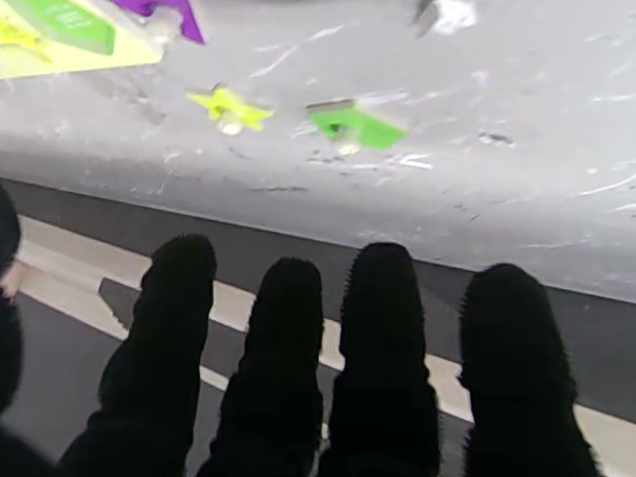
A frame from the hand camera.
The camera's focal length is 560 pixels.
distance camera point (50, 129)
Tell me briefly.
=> 398 millimeters or so.
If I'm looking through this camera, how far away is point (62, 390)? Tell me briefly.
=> Estimated at 649 millimeters.
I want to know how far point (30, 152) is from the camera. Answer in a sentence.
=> It's about 513 millimeters away.
